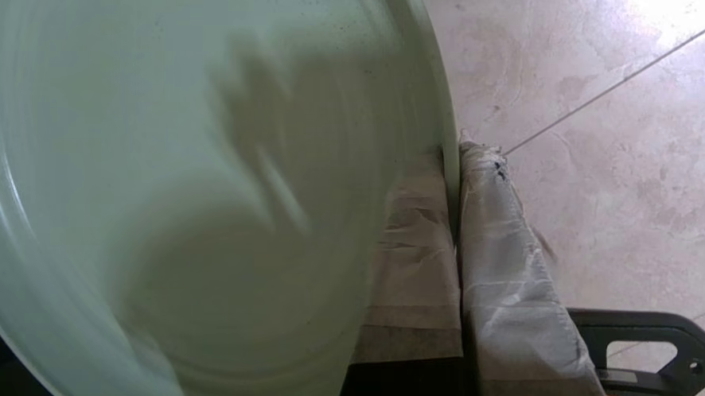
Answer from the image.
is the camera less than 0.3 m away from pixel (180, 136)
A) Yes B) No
A
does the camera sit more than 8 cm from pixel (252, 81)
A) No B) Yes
B
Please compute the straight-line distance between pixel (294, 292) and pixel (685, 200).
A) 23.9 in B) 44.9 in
A
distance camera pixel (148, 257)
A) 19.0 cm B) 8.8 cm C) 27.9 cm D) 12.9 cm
A
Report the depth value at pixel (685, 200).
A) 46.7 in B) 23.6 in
B
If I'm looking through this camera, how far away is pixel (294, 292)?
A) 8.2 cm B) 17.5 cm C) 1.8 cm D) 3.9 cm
B
